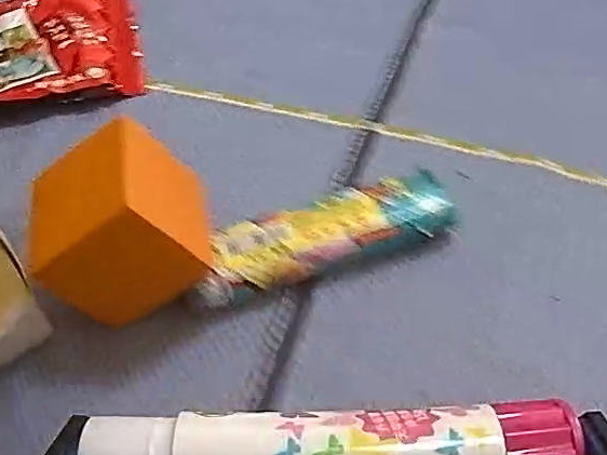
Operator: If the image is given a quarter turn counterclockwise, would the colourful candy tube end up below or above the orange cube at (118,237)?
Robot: Above.
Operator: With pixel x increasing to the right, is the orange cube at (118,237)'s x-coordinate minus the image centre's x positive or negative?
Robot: Negative.
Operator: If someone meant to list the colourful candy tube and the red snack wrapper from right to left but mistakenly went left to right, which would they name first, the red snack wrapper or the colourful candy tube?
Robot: The red snack wrapper.
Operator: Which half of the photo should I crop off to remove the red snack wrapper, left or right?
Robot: Left.
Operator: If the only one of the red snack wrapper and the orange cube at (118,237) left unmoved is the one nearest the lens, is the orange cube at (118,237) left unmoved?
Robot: Yes.
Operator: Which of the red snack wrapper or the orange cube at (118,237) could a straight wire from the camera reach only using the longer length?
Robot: The red snack wrapper.
